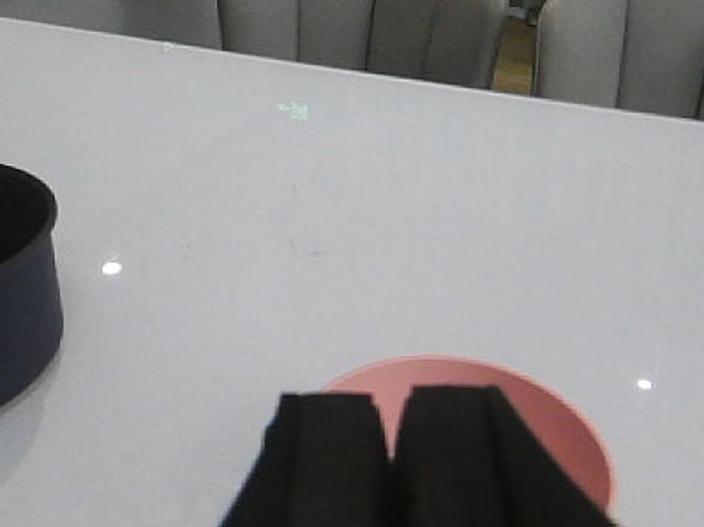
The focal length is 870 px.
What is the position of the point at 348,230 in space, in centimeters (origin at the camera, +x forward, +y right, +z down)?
(65.0, -0.3, -2.5)

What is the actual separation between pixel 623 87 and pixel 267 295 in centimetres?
88.8

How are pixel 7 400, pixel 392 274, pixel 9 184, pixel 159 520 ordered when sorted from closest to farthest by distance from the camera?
pixel 159 520
pixel 7 400
pixel 9 184
pixel 392 274

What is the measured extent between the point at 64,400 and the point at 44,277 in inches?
2.66

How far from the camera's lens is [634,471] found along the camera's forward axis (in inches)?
17.35

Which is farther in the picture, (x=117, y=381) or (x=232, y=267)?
(x=232, y=267)

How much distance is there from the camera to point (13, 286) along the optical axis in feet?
1.434

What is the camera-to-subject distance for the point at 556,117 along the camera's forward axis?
861 millimetres

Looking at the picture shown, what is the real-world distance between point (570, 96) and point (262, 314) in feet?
2.741

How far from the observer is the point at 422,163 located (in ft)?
2.497

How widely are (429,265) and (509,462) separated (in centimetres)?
51.6

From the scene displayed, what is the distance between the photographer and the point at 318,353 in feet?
1.702

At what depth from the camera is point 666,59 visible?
1256 millimetres

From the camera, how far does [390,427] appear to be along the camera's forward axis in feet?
1.388

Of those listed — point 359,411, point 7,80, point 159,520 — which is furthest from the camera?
point 7,80

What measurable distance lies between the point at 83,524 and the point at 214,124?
0.490 meters

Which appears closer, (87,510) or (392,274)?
(87,510)

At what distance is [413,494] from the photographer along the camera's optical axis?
96 mm

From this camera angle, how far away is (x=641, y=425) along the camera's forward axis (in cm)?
47.1

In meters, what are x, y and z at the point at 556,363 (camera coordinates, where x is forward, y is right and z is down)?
(0.516, 0.121, 0.059)

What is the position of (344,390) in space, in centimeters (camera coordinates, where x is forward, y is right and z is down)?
(42.3, -0.3, 6.1)

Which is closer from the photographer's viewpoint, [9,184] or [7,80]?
[9,184]

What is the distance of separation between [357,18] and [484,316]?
99.2 cm
